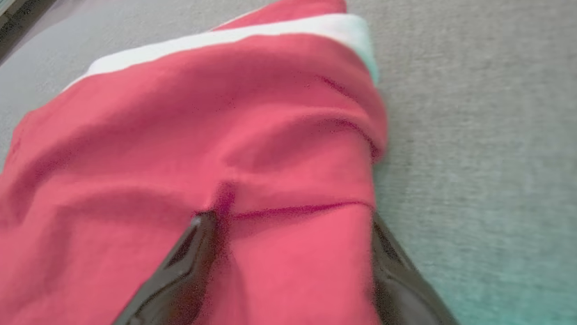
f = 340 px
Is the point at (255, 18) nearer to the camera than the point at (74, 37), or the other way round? point at (255, 18)
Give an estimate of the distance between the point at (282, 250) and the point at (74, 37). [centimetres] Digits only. 34.7
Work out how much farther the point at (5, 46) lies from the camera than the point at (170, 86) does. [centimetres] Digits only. 180.1
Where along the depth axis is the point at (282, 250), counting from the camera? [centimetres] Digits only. 8.6
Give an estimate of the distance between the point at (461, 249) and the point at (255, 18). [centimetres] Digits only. 10.6
